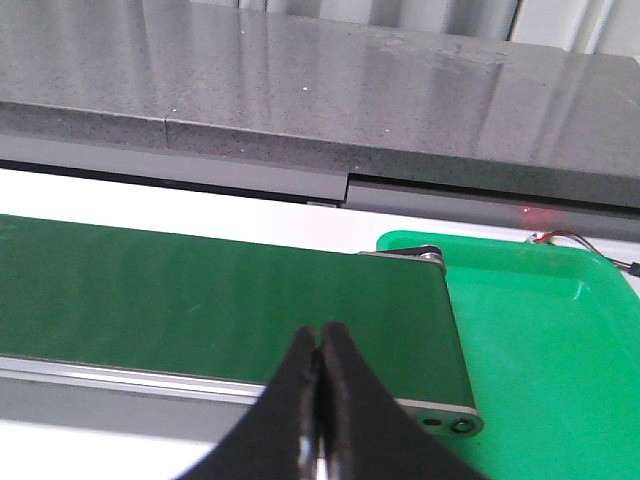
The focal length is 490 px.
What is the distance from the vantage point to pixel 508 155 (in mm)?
582

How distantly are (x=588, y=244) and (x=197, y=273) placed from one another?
18.64 inches

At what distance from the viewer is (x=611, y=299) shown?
1.658 ft

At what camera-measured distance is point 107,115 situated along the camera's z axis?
56.2 cm

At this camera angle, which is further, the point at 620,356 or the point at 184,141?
the point at 184,141

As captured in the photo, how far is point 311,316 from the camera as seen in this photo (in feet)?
1.23

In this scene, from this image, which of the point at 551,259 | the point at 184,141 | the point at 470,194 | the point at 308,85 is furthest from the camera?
the point at 308,85

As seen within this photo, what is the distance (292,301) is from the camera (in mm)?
384

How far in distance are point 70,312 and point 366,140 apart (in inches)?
14.26

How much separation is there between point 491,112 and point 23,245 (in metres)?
0.59

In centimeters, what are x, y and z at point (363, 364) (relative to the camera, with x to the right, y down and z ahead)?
(0.9, 2.6, 9.3)

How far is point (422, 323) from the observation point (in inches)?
14.90

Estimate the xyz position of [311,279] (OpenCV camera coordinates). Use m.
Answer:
(-0.004, 0.042, 0.408)

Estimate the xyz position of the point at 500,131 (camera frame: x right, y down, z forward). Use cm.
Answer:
(23.8, -12.5, 64.0)

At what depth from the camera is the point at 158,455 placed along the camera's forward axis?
346 millimetres

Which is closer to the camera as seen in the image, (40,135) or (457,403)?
(457,403)

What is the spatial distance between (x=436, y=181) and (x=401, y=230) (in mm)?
82

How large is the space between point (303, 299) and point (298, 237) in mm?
184

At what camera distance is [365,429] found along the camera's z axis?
0.234 ft

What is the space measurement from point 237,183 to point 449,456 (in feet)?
1.87

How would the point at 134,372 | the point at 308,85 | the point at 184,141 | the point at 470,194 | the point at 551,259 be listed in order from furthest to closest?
1. the point at 308,85
2. the point at 470,194
3. the point at 184,141
4. the point at 551,259
5. the point at 134,372

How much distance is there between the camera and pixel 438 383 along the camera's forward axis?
0.33 metres

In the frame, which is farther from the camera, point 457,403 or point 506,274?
point 506,274
